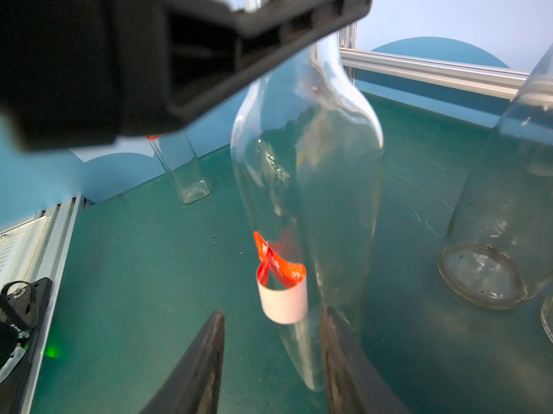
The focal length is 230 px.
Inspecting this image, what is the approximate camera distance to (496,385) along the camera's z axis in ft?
0.65

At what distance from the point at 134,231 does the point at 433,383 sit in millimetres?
425

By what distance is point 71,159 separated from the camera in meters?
0.46

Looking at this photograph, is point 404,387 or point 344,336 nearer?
point 344,336

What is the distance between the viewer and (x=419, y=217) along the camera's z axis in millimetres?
319

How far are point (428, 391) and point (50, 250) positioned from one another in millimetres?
548

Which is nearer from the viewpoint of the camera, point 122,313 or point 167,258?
point 122,313

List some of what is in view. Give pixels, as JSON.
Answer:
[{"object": "clear glass bottle", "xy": [309, 171]}, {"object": "red label", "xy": [282, 286]}]

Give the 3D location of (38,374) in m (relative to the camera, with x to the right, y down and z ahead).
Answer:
(-0.261, 0.171, 0.255)

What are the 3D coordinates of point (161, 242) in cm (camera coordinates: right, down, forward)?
(-18.2, 5.1, 36.1)

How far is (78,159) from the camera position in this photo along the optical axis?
0.47 m

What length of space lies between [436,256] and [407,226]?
1.82 inches

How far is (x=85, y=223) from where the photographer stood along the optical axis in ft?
1.40

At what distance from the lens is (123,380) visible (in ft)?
0.78

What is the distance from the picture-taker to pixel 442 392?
19.9cm

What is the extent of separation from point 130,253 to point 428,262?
1.336 ft

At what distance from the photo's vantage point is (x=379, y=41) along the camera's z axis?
1.850 ft
